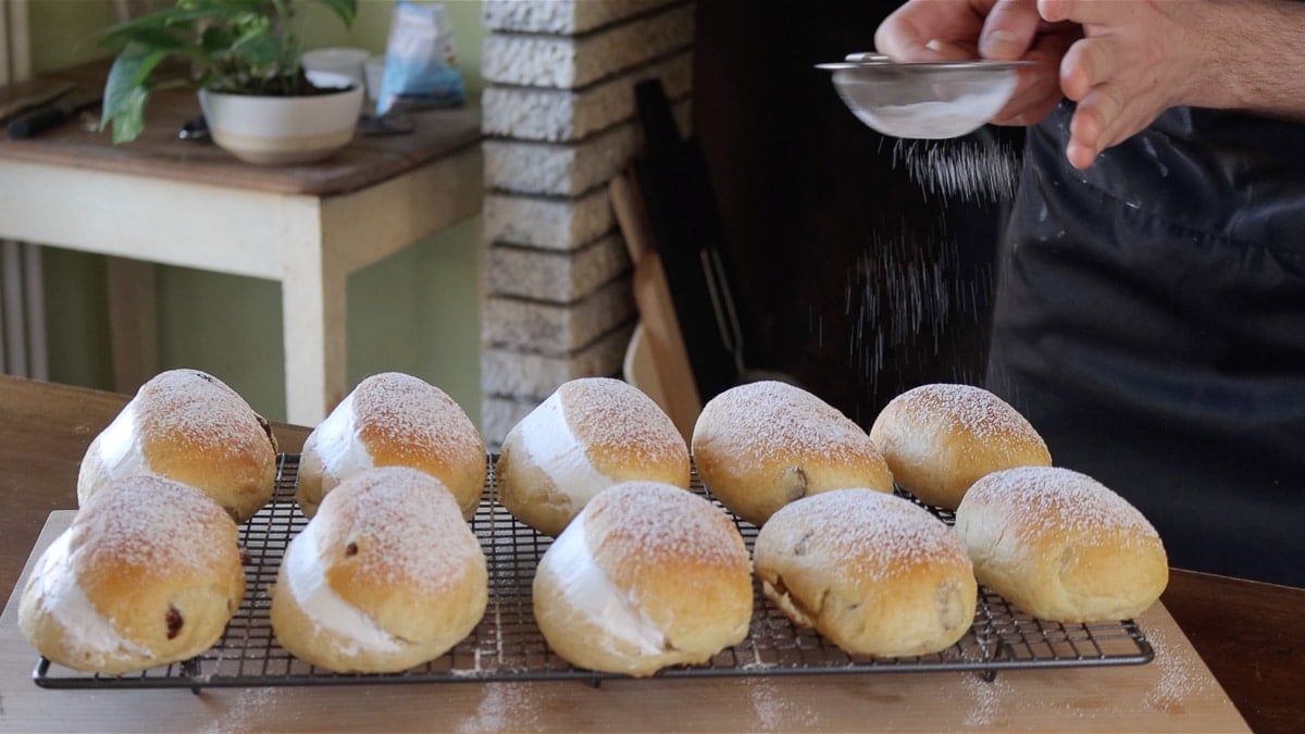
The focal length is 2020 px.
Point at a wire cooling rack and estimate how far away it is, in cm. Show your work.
Location: (534, 658)
Edges: (40, 658), (1153, 650)
Apparent size = sqrt((1153 - 40)^2 + (658 - 650)^2) = 1113 px
Physical size: about 43.3 cm
Depth = focal length * physical size / apparent size = 2020 * 43.3 / 1113 = 78.6 cm
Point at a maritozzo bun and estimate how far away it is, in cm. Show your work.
Location: (136, 580)
Edges: (28, 641), (235, 525)
Apparent size = sqrt((235 - 28)^2 + (641 - 525)^2) = 237 px
Physical size: about 8.7 cm
Depth = focal length * physical size / apparent size = 2020 * 8.7 / 237 = 74.2 cm
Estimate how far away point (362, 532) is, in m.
0.76
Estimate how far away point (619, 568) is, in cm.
75.8
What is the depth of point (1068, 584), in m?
0.79
